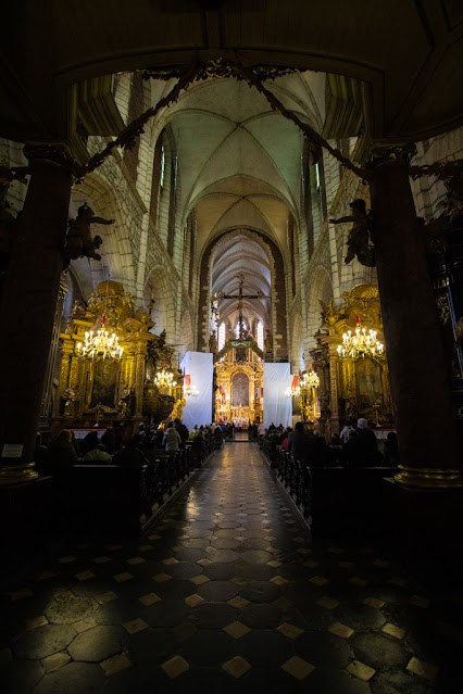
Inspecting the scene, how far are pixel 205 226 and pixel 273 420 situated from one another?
14386 mm

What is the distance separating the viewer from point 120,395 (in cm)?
981

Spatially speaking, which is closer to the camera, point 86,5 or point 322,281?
point 86,5

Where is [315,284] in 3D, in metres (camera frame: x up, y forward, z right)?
(2.84, 14.83, 3.79)

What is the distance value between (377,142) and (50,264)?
373 cm

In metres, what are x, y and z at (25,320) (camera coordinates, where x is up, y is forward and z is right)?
(0.25, 3.13, -1.96)

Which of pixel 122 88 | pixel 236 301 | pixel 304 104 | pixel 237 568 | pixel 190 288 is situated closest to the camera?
pixel 237 568

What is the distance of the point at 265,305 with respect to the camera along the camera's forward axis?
123ft

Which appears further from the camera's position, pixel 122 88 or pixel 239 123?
pixel 239 123

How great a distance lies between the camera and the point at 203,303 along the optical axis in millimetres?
23922

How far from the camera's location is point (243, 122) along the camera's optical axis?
1656cm

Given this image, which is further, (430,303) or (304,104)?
(304,104)

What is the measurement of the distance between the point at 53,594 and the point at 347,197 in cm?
1155

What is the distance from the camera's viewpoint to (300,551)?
3.41 meters

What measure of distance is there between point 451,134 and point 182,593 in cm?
710

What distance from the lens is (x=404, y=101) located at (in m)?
3.49

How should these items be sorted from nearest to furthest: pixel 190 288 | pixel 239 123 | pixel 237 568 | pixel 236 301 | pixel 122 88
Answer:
pixel 237 568 → pixel 122 88 → pixel 239 123 → pixel 190 288 → pixel 236 301

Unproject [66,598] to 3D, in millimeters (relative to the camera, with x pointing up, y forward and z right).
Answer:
(-1846, 2412, -1206)

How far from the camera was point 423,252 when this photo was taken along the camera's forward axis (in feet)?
10.6

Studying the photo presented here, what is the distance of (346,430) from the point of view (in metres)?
7.01

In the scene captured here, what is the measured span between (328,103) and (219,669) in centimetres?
649

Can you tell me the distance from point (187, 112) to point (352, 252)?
15216mm

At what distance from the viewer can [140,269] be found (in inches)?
436
